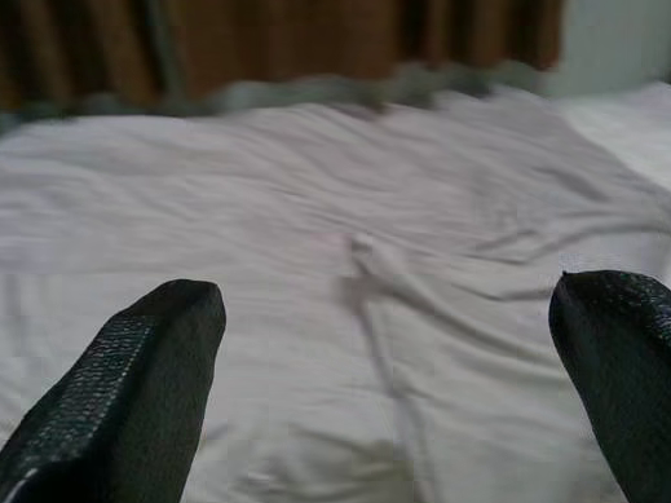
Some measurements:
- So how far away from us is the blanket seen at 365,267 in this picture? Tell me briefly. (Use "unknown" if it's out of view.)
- Looks like 58.2 centimeters.
